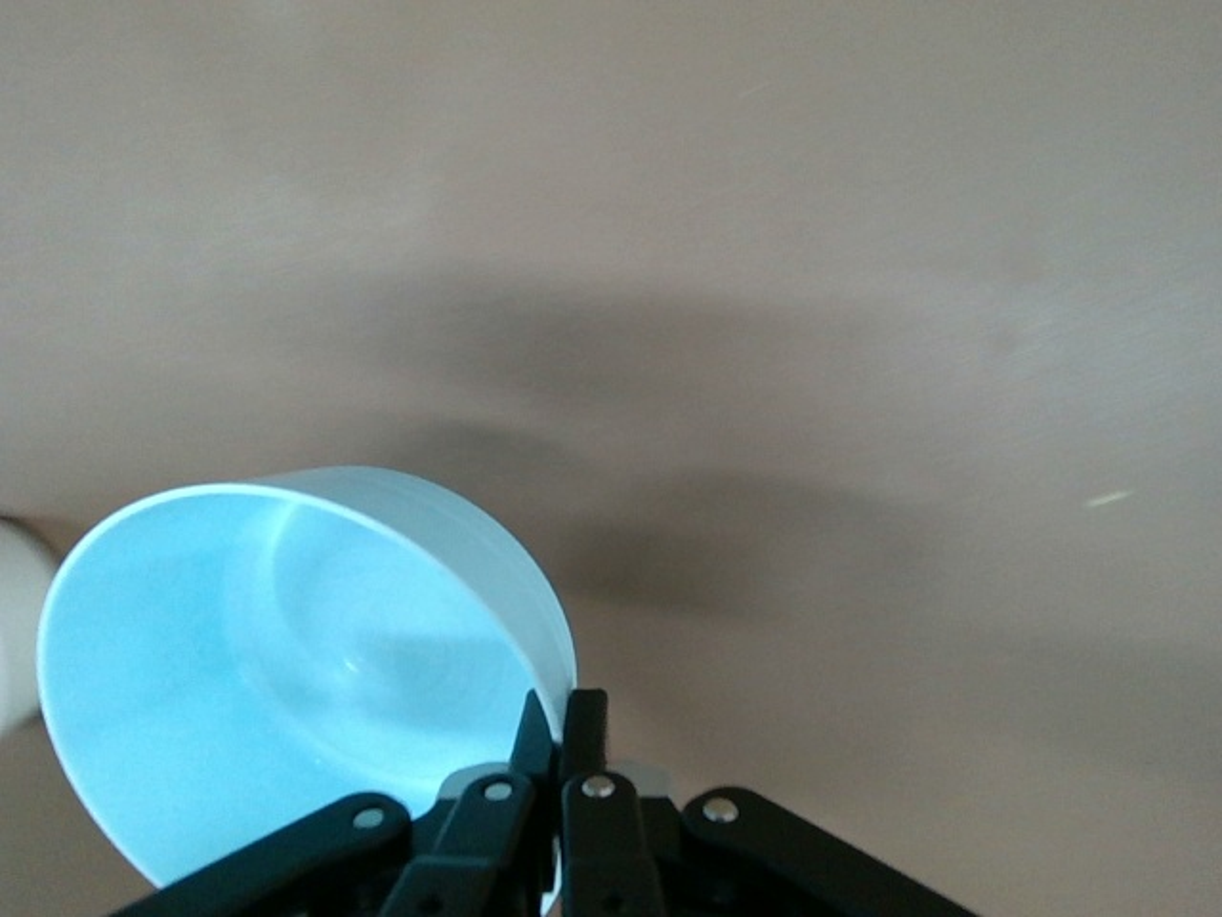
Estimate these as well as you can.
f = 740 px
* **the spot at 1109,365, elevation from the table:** 0 centimetres
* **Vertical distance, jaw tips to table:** 11 centimetres
